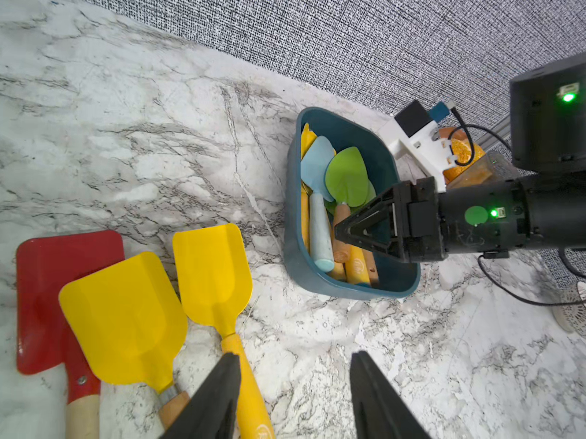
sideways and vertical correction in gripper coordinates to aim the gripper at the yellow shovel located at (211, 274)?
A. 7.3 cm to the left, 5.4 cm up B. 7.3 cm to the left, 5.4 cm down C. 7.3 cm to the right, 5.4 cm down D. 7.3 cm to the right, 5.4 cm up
B
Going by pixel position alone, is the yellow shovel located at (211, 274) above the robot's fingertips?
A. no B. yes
B
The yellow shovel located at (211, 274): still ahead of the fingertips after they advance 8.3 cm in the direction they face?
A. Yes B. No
A
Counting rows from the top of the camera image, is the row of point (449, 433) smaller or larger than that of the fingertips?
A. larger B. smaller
A
